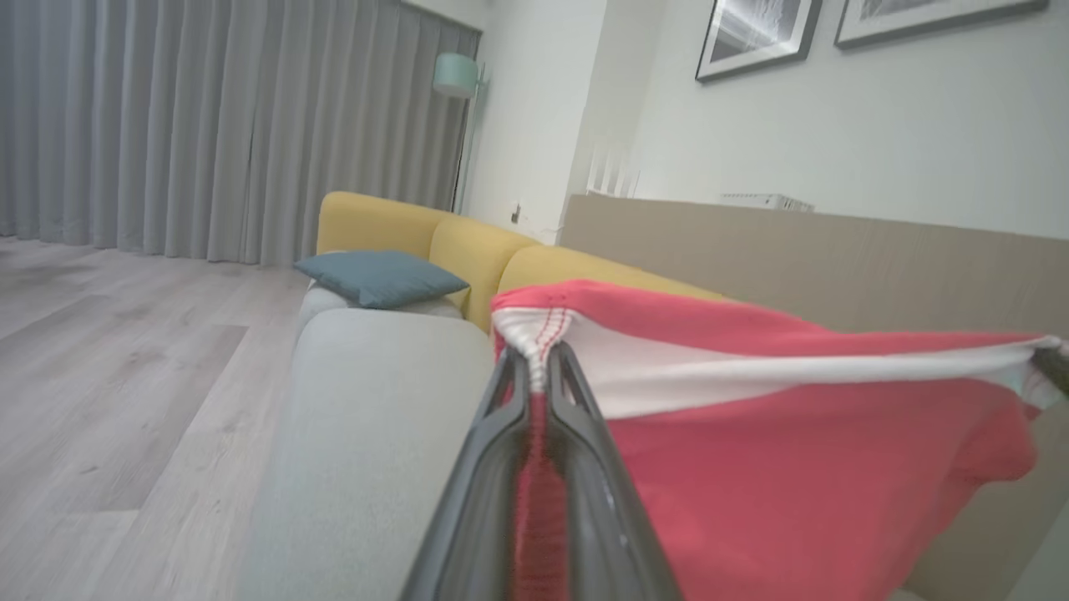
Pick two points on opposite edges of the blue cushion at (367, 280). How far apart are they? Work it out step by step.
True span ≈ 54.1 cm
Edge pixels: (315, 280), (463, 280)
Span in the image = 463 − 315 = 148 px
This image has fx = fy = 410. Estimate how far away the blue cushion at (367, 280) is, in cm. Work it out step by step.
Distance = focal length × true span / span in the image = 410 × 54.1 / 148 = 149.9 cm
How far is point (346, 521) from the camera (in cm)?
48.6
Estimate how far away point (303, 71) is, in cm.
282.1
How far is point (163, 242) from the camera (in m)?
2.748
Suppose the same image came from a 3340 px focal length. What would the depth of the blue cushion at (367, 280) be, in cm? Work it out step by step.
Distance = focal length × true span / span in the image = 3340 × 54.1 / 148 = 1220.9 cm
